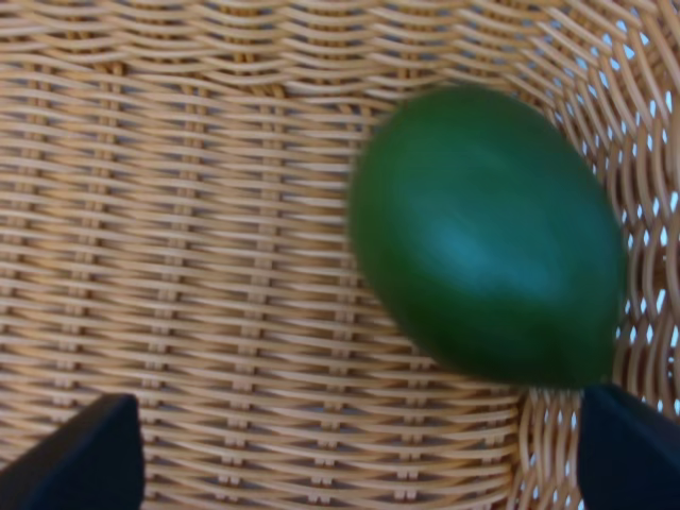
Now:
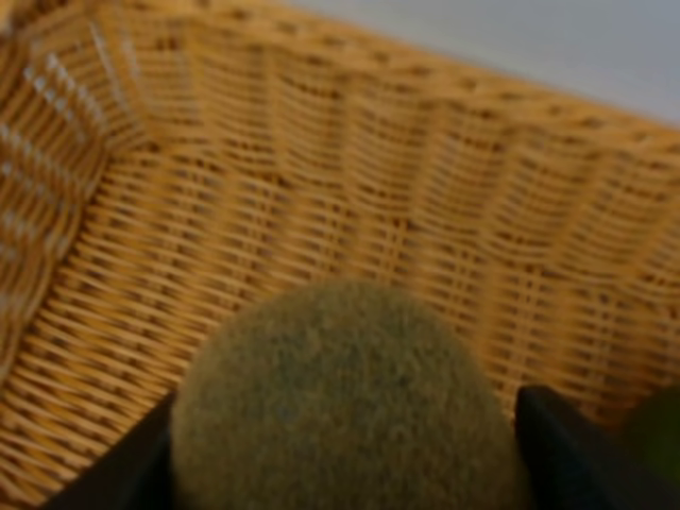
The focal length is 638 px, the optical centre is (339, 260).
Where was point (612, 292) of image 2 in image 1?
[371, 98]
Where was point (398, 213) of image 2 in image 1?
[108, 55]
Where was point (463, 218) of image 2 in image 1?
[178, 44]
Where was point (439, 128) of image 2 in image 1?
out of view
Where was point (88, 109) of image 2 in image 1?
out of view
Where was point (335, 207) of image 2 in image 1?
[40, 66]
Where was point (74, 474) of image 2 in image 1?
on the gripper
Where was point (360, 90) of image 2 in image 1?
out of view
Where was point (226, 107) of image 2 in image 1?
out of view
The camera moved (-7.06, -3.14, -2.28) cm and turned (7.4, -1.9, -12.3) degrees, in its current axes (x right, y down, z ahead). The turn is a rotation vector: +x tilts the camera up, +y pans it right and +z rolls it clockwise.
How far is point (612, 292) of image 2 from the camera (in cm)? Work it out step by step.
Match in image 1: (371, 98)
Lens distortion: small
With the camera's turn undone = (371, 98) rotated by (-7.4, 1.9, 12.3) degrees = (416, 195)
Parallax in x = 416 - 612 = -196 px
Pixels from centre = 416 - 339 = 77 px
Depth = (focal length × move right - pixels from centre × move ahead) / parallax = (638 × (-7.06) - 77 × (-2.28)) / (-196) = (-4504.28 - (-175.56)) / (-196) = -4328.72 / (-196) = 22.1 cm
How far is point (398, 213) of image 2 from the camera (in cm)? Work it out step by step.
Match in image 1: (108, 55)
Lens distortion: small
With the camera's turn undone = (108, 55) rotated by (-7.4, 1.9, 12.3) degrees = (177, 104)
Parallax in x = 177 - 398 = -221 px
Pixels from centre = 177 - 339 = -162 px
Depth = (focal length × move right - pixels from centre × move ahead) / parallax = (638 × (-7.06) - (-162) × (-2.28)) / (-221) = (-4504.28 - 369.36) / (-221) = -4873.64 / (-221) = 22.1 cm
